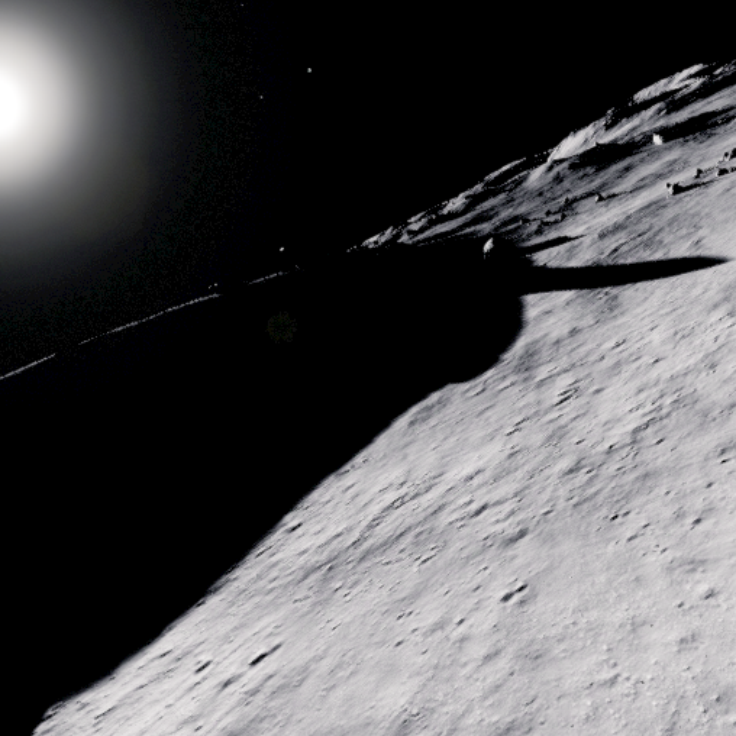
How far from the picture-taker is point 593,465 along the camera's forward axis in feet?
54.4

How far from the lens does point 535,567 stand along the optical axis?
13029 millimetres

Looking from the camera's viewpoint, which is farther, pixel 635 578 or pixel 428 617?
pixel 428 617

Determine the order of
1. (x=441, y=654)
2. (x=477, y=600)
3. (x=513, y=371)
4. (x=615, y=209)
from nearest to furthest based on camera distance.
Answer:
(x=441, y=654)
(x=477, y=600)
(x=513, y=371)
(x=615, y=209)

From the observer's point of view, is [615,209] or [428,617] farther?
[615,209]

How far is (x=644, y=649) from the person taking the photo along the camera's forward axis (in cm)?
922

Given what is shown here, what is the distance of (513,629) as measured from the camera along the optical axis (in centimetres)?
1134

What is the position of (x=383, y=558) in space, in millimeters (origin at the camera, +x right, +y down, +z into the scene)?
(602, 7532, 17869)

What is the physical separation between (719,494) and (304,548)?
1734 centimetres

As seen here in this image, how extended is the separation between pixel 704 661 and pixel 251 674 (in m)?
13.6

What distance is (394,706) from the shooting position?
11.0m

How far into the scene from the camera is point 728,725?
7.36 m

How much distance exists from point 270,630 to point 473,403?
58.3ft

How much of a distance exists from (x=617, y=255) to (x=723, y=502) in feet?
123

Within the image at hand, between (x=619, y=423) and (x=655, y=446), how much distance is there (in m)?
2.79

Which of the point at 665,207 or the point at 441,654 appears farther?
the point at 665,207

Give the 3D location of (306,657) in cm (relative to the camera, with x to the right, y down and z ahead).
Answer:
(-201, 951, 1474)

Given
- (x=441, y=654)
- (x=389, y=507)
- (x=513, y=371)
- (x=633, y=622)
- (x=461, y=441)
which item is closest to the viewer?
(x=633, y=622)

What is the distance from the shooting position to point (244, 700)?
1444cm

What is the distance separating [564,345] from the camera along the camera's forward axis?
105 ft

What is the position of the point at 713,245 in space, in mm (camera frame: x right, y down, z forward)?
(24779, -8631, 34134)

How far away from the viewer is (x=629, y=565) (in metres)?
11.5

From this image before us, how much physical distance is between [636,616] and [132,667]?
2194 centimetres
